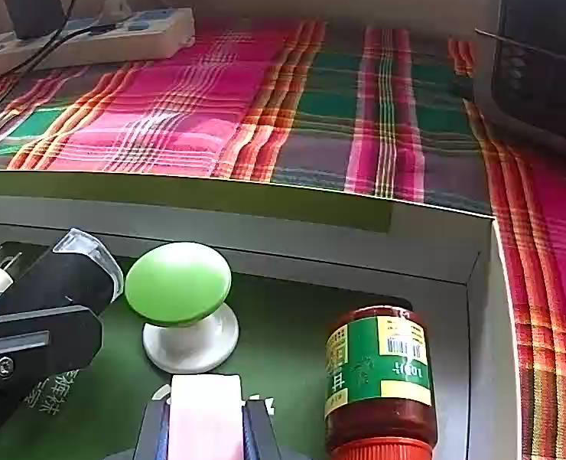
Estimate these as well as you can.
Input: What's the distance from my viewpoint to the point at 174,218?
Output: 18.5 cm.
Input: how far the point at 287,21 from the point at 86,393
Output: 40.2 cm.
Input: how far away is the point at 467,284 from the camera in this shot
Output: 17.5 cm.
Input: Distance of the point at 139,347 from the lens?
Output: 15.8 cm.
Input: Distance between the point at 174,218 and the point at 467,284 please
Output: 11.9 cm.
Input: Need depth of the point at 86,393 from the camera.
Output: 14.2 cm.
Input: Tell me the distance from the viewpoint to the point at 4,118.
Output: 31.1 cm.
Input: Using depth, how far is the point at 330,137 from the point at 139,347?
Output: 16.2 cm.
